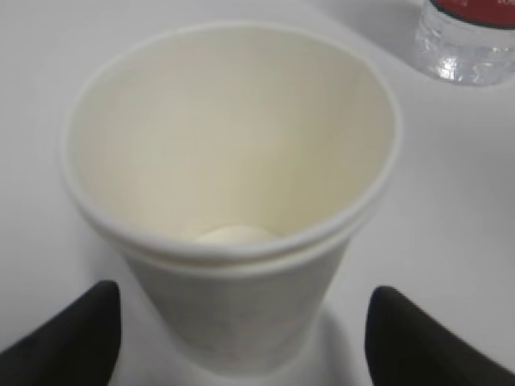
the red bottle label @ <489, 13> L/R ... Right.
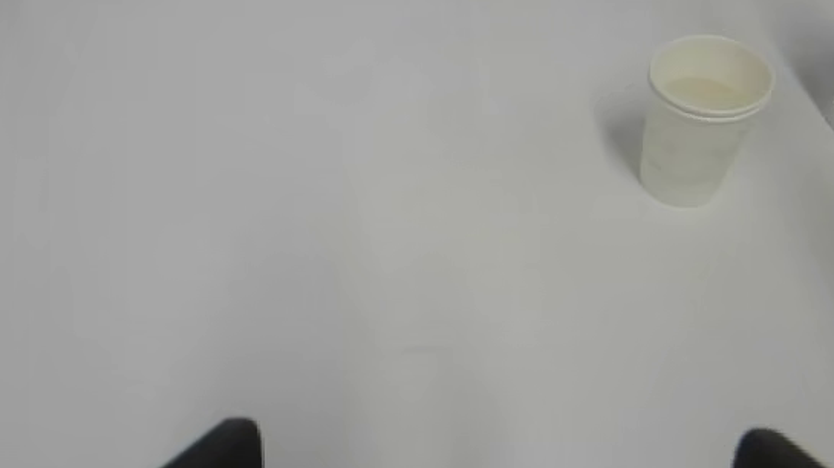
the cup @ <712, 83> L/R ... Right.
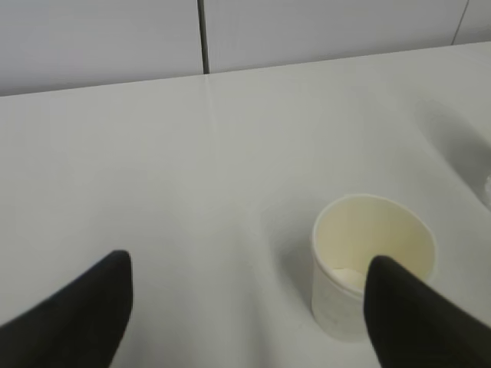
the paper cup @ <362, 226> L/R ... Right.
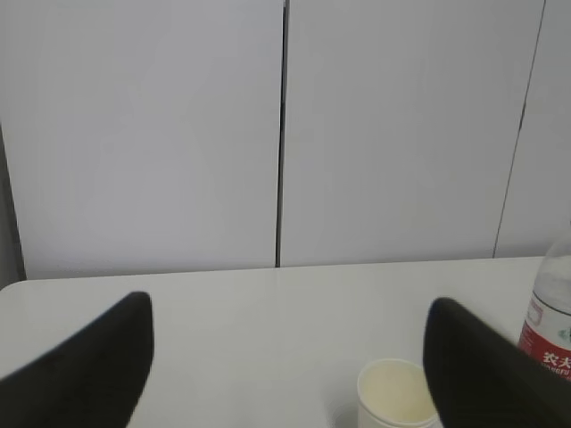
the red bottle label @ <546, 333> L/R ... Right.
